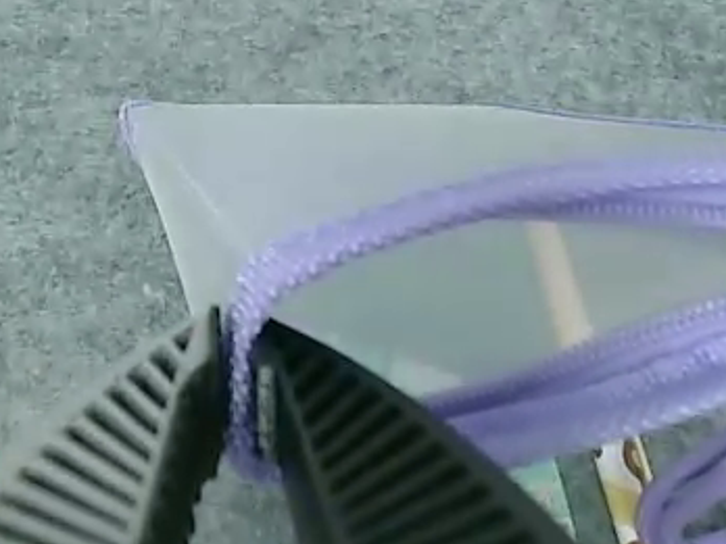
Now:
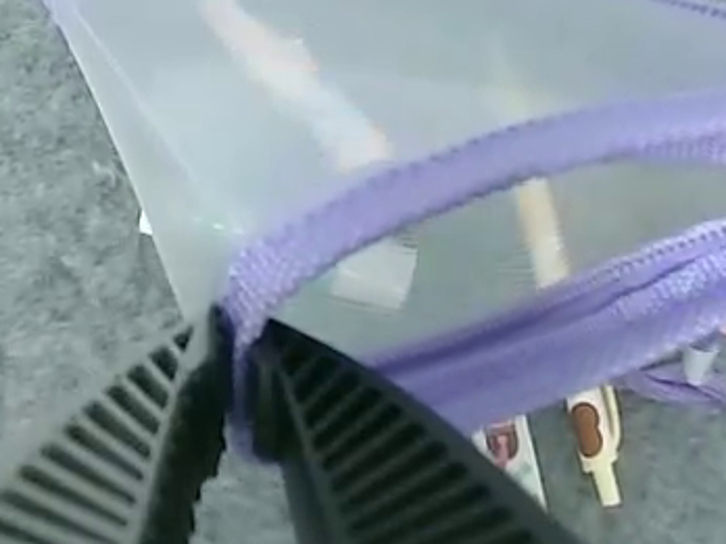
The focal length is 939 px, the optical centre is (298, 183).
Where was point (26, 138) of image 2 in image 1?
[80, 262]
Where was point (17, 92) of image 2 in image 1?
[75, 220]
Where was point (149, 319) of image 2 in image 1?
hidden
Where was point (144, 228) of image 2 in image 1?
hidden
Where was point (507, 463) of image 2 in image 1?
out of view
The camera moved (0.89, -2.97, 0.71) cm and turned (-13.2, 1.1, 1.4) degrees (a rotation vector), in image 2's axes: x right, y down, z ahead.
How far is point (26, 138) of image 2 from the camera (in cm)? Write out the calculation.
Same point in image 1: (80, 262)
Lens distortion: small
With the camera's turn undone = (80, 262) rotated by (13.2, -1.1, -1.4) degrees = (59, 50)
Parallax in y = 50 - 138 = -88 px
Pixels from centre = 50 - 183 = -133 px
Depth = (focal length × move down - pixels from centre × move ahead) / parallax = (939 × (-2.97) - (-133) × 0.71) / (-88) = (-2788.83 - (-94.43)) / (-88) = -2694.4 / (-88) = 30.6 cm
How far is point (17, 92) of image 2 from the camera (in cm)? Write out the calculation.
Same point in image 1: (75, 220)
Lens distortion: small
With the camera's turn undone = (75, 220) rotated by (13.2, -1.1, -1.4) degrees = (50, 7)
Parallax in y = 7 - 92 = -85 px
Pixels from centre = 7 - 183 = -176 px
Depth = (focal length × move down - pixels from centre × move ahead) / parallax = (939 × (-2.97) - (-176) × 0.71) / (-85) = (-2788.83 - (-124.96)) / (-85) = -2663.87 / (-85) = 31.3 cm
